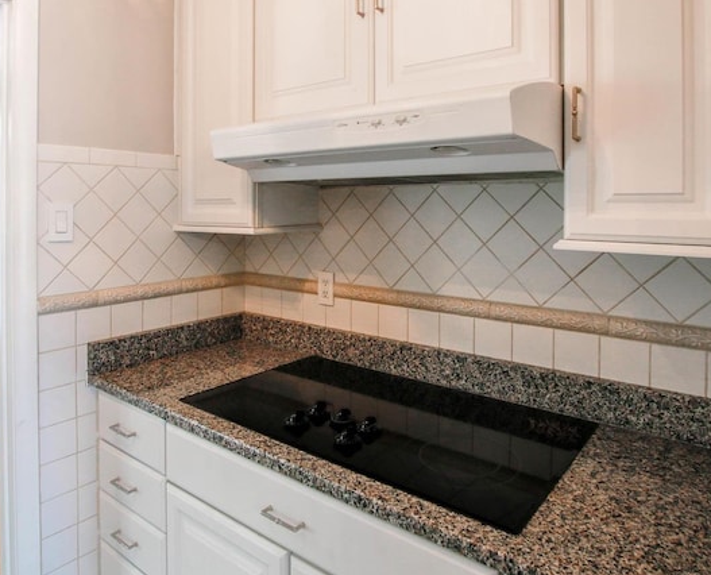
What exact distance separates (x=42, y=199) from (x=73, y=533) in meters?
1.01

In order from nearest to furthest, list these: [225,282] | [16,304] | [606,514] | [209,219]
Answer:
[606,514] → [16,304] → [209,219] → [225,282]

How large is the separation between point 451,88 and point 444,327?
26.3 inches

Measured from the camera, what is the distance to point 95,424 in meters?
1.61

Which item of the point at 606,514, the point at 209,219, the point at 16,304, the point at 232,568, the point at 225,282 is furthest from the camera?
the point at 225,282

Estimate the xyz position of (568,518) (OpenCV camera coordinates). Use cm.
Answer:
(35, 38, 87)

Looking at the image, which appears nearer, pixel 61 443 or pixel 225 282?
pixel 61 443

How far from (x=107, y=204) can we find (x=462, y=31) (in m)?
1.14

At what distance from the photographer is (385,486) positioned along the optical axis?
964 millimetres

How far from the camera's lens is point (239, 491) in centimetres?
117

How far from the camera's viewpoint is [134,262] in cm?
169

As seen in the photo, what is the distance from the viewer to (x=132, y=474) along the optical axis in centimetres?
146

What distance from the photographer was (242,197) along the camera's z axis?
5.21 ft

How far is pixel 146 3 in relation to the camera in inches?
66.4

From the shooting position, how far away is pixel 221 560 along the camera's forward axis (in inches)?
47.9

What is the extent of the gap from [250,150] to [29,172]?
2.15ft

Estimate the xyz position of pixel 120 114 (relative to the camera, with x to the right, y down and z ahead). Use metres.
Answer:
(-0.74, -0.54, 1.64)

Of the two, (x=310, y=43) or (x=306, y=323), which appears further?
(x=306, y=323)

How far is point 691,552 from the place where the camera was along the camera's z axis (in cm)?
78

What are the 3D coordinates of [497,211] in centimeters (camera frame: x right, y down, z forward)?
(37, -20, 142)

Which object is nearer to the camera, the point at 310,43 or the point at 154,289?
the point at 310,43

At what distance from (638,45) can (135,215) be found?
143 centimetres

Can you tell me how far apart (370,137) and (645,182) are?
51 centimetres
